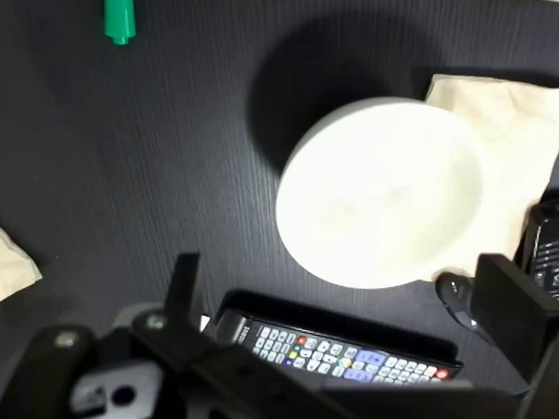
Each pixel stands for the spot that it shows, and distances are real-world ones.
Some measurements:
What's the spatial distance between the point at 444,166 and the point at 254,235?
14.3 centimetres

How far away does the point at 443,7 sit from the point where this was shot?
30.5 centimetres

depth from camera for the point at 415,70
32.5 centimetres

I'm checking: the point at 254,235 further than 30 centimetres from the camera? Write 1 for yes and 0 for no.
1

